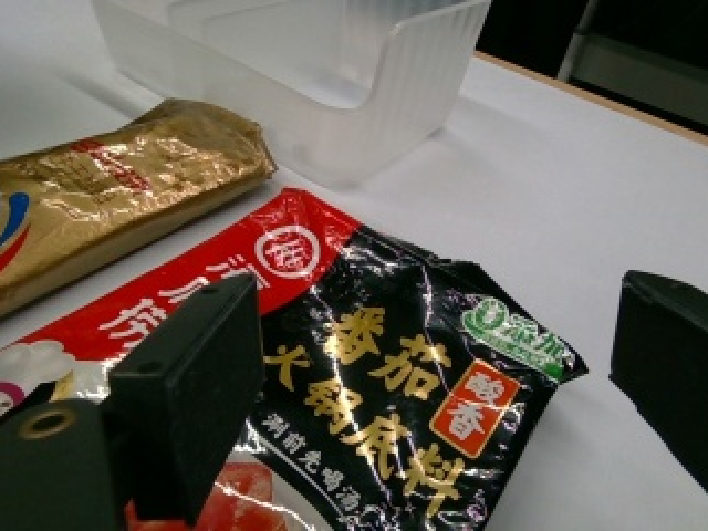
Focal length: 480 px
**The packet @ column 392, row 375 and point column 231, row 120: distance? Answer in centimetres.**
18 centimetres

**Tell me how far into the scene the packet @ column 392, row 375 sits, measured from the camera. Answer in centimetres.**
16 centimetres

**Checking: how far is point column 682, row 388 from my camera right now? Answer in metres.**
0.07 metres

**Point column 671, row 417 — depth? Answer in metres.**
0.08 metres

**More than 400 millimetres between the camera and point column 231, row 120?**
no

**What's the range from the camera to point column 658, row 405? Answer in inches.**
3 inches

